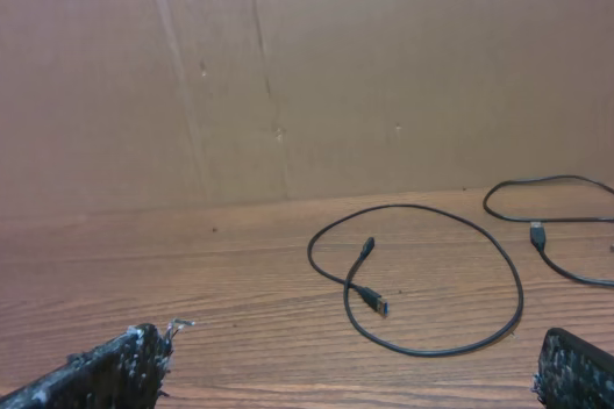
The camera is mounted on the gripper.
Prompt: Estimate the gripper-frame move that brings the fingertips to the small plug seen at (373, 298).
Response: 1.4 centimeters to the right, 17.3 centimeters down and 24.0 centimeters forward.

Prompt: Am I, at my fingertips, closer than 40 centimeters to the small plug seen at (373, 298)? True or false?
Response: True.

